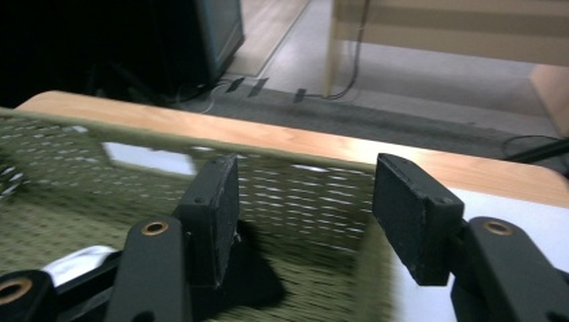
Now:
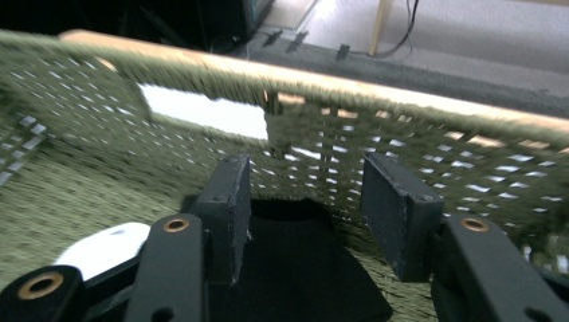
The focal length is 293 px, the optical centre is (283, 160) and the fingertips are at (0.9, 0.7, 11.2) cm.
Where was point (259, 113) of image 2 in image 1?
[190, 159]
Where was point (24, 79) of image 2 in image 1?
[8, 139]
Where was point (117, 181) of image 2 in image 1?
[83, 215]
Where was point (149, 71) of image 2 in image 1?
[111, 133]
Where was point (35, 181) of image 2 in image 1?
[11, 220]
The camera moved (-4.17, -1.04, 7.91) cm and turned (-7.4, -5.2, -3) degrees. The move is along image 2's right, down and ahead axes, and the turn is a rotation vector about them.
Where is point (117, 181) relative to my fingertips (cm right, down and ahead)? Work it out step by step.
Match in image 1: (83, 215)
Lens distortion: small
Corrected for the turn = (83, 215) rotated by (7.4, 5.2, 3) degrees = (121, 166)
Parallax in y = 166 - 181 = -15 px
Pixels from centre = 166 - 160 = 6 px
Depth = (focal length · move down - pixels from centre · move ahead) / parallax = (293 · (-1.04) - 6 · 7.91) / (-15) = (-304.72 - 47.46) / (-15) = -352.18 / (-15) = 23.5 cm
Right of the camera ≈ -13.5 cm
Down from the camera ≈ 1.7 cm
Offset = (right, down, depth) - fingertips = (-13.5, 1.7, 23.5) - (0.9, 0.7, 11.2) = (-14.4, 1.0, 12.3) cm
Would closing now pinch that exact spot? no
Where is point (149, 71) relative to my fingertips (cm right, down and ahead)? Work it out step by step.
Match in image 1: (111, 133)
Lens distortion: small
Corrected for the turn = (111, 133) rotated by (7.4, 5.2, 3) degrees = (144, 88)
Parallax in y = 88 - 71 = 17 px
Pixels from centre = 88 - 160 = -72 px
Depth = (focal length · move down - pixels from centre · move ahead) / parallax = (293 · (-1.04) - (-72) · 7.91) / 17 = (-304.72 - (-569.52)) / 17 = 264.8 / 17 = 15.6 cm
Right of the camera = (x - centre x) · depth / focal length = (149 - 283) · 15.6 / 293 = -7.1 cm
Down from the camera = (y - centre y) · depth / focal length = (71 - 160) · 15.6 / 293 = -4.7 cm
Offset = (right, down, depth) - fingertips = (-7.1, -4.7, 15.6) - (0.9, 0.7, 11.2) = (-8.0, -5.4, 4.4) cm
Would closing now pinch that exact spot? no
